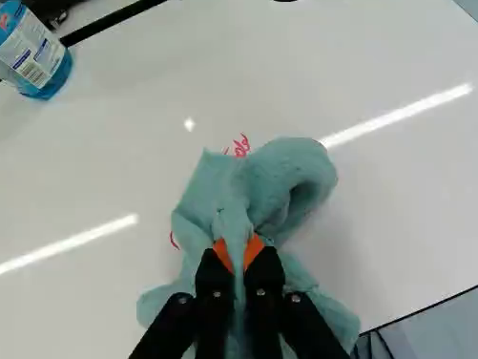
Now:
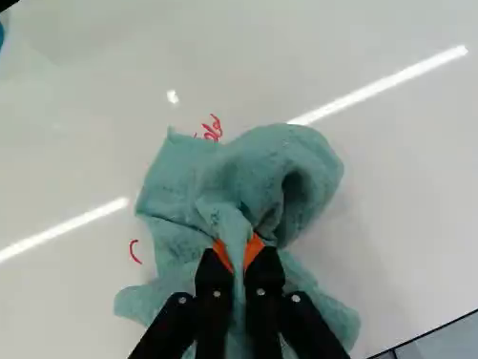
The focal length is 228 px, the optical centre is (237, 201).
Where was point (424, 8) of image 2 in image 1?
[421, 56]
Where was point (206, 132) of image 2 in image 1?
[236, 147]
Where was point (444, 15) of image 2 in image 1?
[438, 62]
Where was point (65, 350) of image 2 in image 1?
[105, 326]
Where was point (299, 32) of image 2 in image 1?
[316, 74]
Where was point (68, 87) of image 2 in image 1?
[125, 109]
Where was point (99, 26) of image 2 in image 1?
[153, 63]
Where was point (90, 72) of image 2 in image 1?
[144, 98]
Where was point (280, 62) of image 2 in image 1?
[301, 96]
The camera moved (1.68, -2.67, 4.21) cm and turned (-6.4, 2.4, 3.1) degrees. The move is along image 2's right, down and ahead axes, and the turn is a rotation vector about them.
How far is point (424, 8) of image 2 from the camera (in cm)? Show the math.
Match in image 1: (421, 56)
Lens distortion: too large to triangulate
Depth ≈ 23.2 cm
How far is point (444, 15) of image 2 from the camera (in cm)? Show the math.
Match in image 1: (438, 62)
Lens distortion: too large to triangulate
Depth ≈ 22.7 cm
